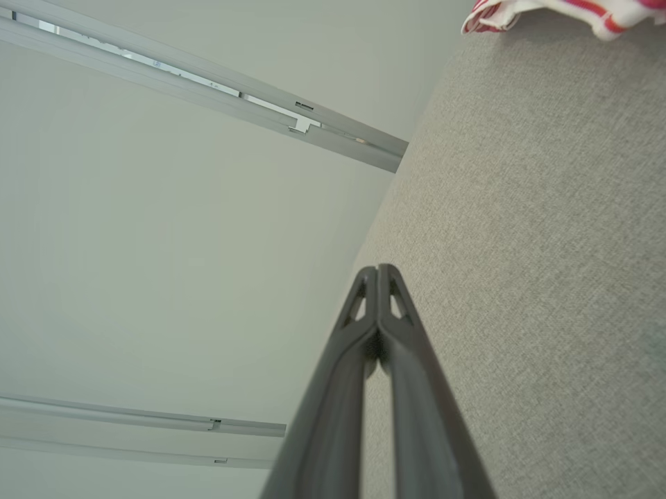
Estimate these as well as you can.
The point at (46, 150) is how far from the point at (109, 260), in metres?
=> around 0.207 m
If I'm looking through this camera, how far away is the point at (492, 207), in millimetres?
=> around 213 mm
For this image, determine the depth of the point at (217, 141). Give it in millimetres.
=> around 598 mm
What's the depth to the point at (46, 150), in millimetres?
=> around 585 mm
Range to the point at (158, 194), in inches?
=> around 24.6 in
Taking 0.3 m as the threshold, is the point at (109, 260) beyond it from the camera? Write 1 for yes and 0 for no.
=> 1
